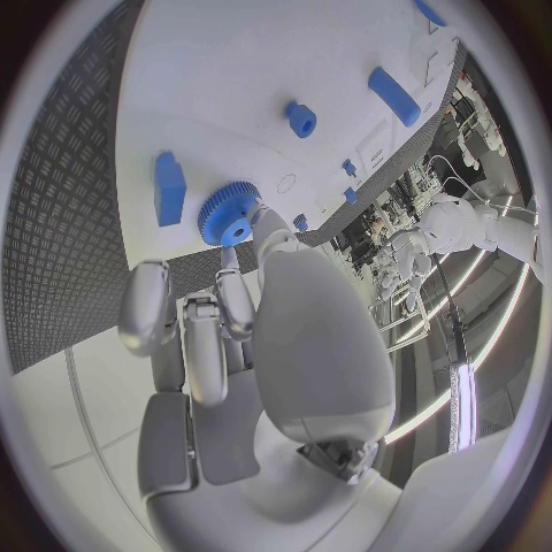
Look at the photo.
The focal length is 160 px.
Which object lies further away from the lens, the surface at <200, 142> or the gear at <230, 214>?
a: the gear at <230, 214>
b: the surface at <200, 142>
a
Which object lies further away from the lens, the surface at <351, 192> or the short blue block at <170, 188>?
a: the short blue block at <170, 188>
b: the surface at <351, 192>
b
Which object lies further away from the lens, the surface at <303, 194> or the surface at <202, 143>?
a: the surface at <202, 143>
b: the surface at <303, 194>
b
